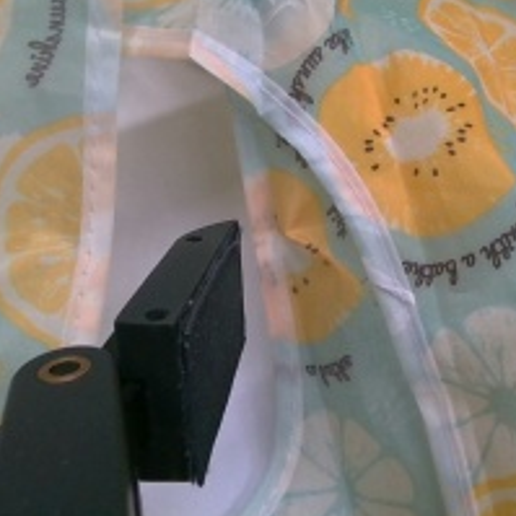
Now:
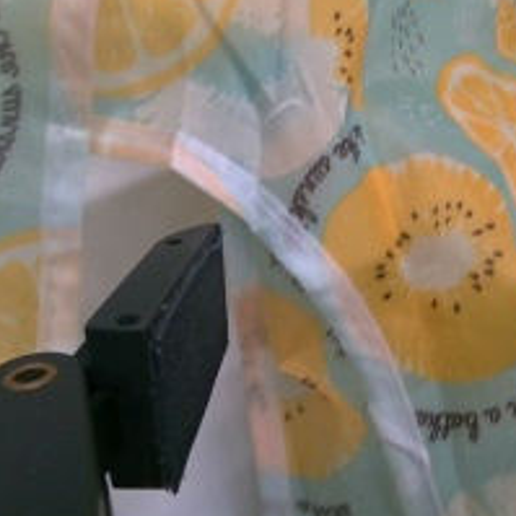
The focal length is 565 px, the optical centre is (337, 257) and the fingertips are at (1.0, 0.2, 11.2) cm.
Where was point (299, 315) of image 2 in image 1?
[301, 187]
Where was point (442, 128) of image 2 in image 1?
[421, 35]
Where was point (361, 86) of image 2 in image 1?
out of view
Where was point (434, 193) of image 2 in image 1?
[413, 80]
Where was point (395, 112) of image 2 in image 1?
[379, 20]
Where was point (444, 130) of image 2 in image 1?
[423, 37]
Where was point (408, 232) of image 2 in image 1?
[392, 115]
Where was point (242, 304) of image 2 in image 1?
[254, 192]
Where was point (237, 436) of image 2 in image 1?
[252, 310]
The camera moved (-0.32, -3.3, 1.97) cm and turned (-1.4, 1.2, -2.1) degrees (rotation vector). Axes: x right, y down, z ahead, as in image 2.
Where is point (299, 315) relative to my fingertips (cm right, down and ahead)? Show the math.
In image 1: (301, 187)
Lens distortion: small
With the camera's turn undone = (301, 187) rotated by (1.4, -1.2, 2.1) degrees = (292, 171)
Parallax in y = 171 − 315 = -144 px
Pixels from centre = 171 − 257 = -86 px
Depth = (focal length × move down − pixels from centre × move ahead) / parallax = (565 × (-3.3) − (-86) × 1.97) / (-144) = (-1864.5 − (-169.42)) / (-144) = -1695.08 / (-144) = 11.8 cm
Right of the camera = (x − centre x) × depth / focal length = (299 − 337) × 11.8 / 565 = -0.8 cm
Down from the camera = (y − centre y) × depth / focal length = (315 − 257) × 11.8 / 565 = 1.2 cm
From the fingertips = (right, down, depth) − fingertips = (-0.8, 1.2, 11.8) − (1.0, 0.2, 11.2) = (-1.8, 1.0, 0.6) cm
Between the fingers? maybe
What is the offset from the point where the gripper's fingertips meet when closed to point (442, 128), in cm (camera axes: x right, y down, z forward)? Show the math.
In image 1: (421, 35)
Lens distortion: small
With the camera's turn undone = (421, 35) rotated by (1.4, -1.2, 2.1) degrees = (418, 23)
Parallax in y = 23 − 128 = -105 px
Pixels from centre = 23 − 257 = -234 px
Depth = (focal length × move down − pixels from centre × move ahead) / parallax = (565 × (-3.3) − (-234) × 1.97) / (-105) = (-1864.5 − (-460.98)) / (-105) = -1403.52 / (-105) = 13.4 cm
Right of the camera = (x − centre x) × depth / focal length = (442 − 337) × 13.4 / 565 = 2.5 cm
Down from the camera = (y − centre y) × depth / focal length = (128 − 257) × 13.4 / 565 = -3.1 cm
From the fingertips = (right, down, depth) − fingertips = (2.5, -3.1, 13.4) − (1.0, 0.2, 11.2) = (1.5, -3.3, 2.2) cm
Between the fingers? no
